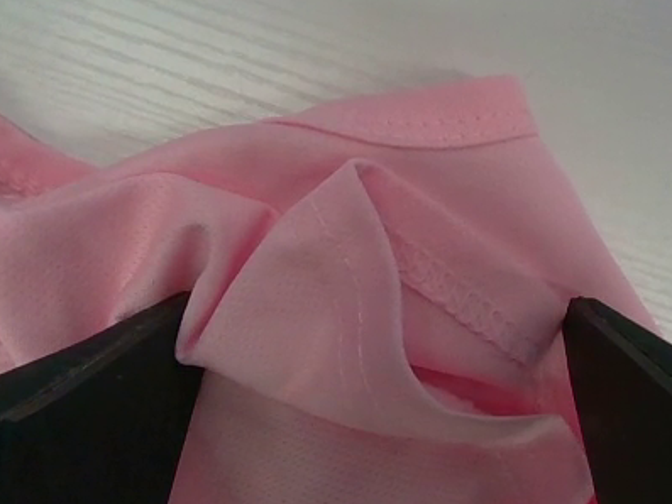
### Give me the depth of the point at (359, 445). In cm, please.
14.3 centimetres

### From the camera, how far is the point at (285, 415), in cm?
14.5 centimetres

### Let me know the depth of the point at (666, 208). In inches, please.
6.1 inches

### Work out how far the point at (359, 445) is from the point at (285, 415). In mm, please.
17 millimetres

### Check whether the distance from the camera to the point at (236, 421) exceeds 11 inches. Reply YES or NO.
NO

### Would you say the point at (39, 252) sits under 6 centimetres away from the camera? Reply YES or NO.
NO

